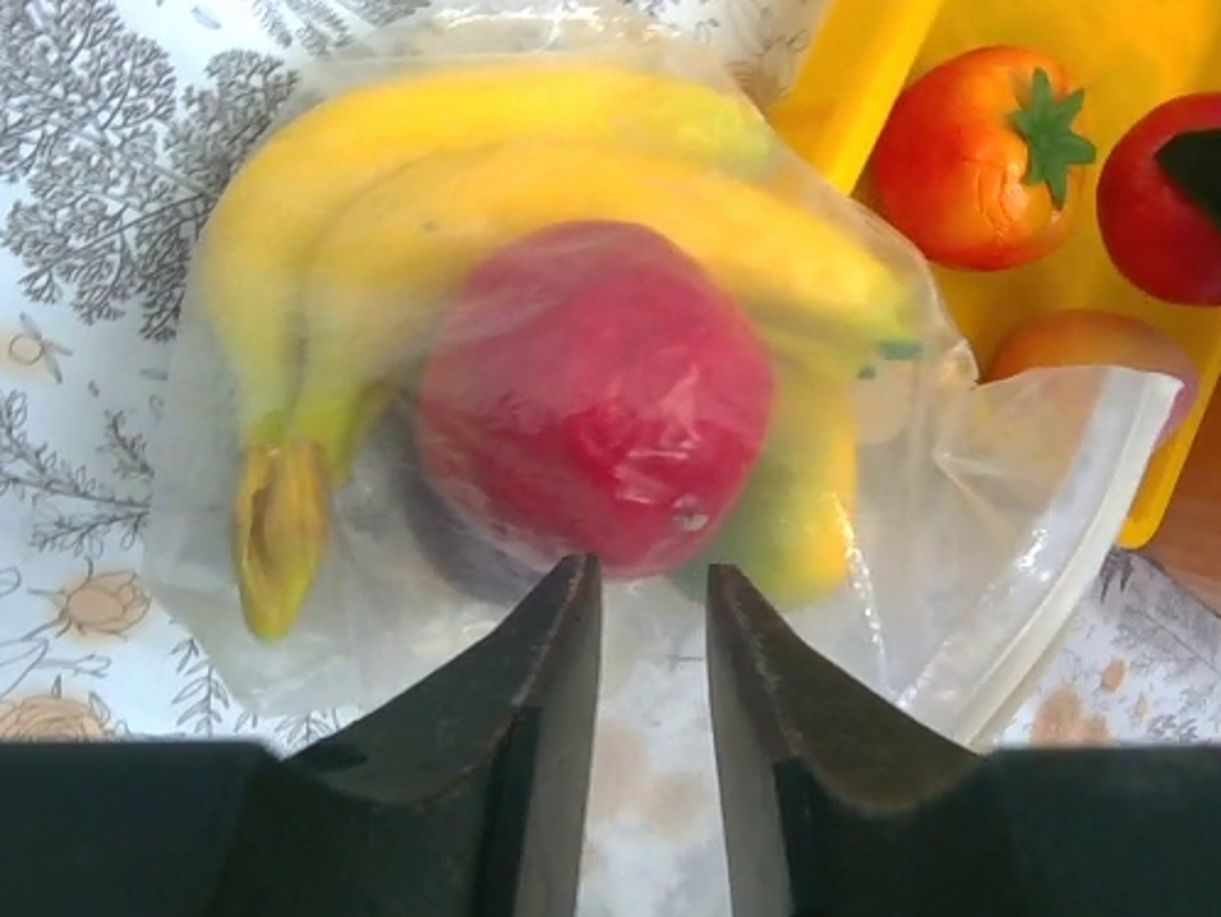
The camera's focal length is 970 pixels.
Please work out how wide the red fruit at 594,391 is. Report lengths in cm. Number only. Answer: 7
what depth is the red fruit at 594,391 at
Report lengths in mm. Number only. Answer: 182
